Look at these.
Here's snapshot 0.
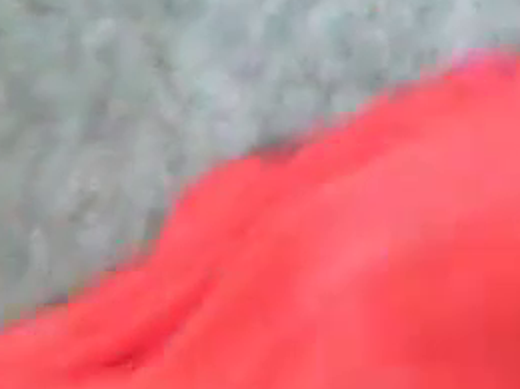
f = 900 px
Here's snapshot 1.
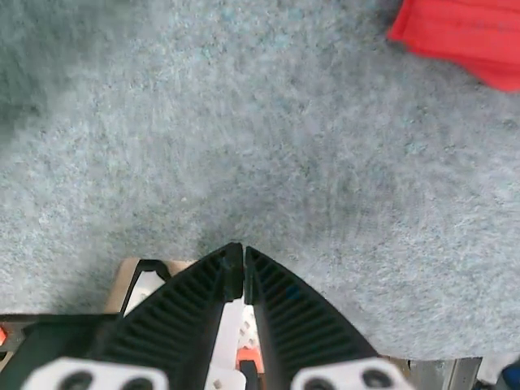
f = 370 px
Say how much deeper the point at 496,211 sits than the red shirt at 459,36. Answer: About 0.065 metres.
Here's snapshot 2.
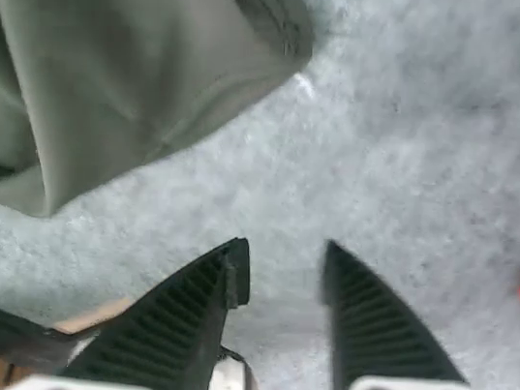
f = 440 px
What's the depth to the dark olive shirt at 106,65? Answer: About 0.142 metres.
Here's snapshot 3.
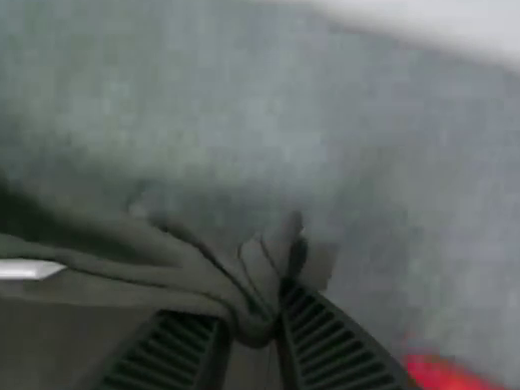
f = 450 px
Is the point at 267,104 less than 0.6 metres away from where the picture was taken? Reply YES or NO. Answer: YES.
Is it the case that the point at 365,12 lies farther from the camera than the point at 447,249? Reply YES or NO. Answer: YES.
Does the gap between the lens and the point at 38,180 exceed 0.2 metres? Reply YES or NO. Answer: YES.
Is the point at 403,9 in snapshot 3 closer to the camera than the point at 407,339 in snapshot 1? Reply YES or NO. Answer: NO.
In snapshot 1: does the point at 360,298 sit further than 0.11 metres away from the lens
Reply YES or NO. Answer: YES.
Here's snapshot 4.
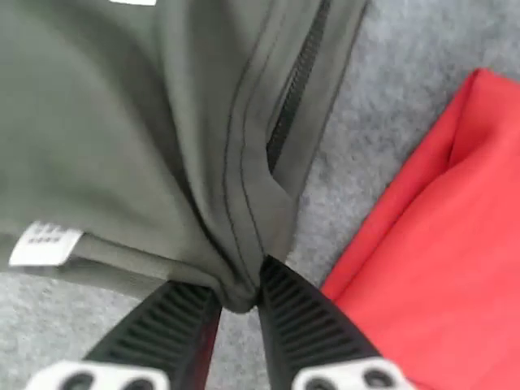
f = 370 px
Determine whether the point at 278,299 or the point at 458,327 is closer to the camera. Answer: The point at 278,299.
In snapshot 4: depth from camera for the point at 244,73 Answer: About 0.143 metres.
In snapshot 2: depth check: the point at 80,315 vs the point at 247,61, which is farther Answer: The point at 80,315.
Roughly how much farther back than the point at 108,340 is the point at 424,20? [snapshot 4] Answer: About 0.077 metres.
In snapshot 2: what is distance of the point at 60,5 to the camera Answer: About 0.125 metres.
